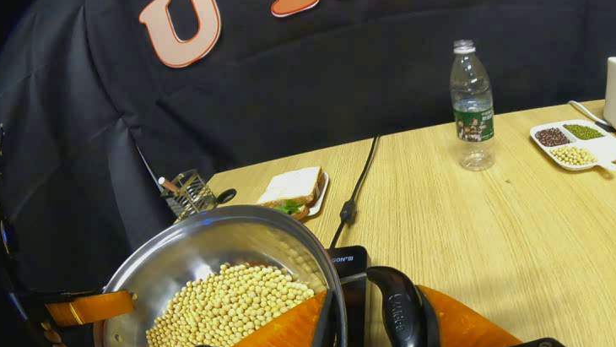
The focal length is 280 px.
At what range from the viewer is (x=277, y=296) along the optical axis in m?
0.20

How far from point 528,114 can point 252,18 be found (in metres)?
0.68

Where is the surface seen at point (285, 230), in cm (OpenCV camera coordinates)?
(-1.7, 4.5, 18.8)

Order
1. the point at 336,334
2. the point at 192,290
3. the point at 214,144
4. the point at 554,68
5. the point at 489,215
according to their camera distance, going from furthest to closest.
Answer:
the point at 214,144 > the point at 554,68 > the point at 489,215 > the point at 192,290 > the point at 336,334

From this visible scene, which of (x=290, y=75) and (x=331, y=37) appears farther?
(x=290, y=75)

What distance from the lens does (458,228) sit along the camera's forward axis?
0.28 m

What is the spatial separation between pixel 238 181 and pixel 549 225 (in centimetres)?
60.1

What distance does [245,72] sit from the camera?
621 mm

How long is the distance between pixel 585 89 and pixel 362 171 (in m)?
0.68

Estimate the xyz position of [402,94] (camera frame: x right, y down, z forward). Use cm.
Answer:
(21.5, -21.1, 57.8)

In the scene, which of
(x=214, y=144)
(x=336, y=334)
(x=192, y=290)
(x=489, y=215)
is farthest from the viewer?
(x=214, y=144)

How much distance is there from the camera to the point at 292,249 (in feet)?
0.63

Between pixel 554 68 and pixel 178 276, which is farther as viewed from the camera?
pixel 554 68

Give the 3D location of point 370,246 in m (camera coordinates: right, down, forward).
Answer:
(0.075, 0.103, 0.315)

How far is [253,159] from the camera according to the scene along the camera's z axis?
78.7 centimetres

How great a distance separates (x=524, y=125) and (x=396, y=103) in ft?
0.99

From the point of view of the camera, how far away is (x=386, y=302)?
0.11 metres

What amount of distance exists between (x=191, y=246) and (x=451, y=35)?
0.64 m

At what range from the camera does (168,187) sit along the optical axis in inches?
17.13

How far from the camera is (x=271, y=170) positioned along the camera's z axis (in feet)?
1.99

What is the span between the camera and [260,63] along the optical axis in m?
0.60

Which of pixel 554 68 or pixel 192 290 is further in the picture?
pixel 554 68

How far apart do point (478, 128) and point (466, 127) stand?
0.02 meters
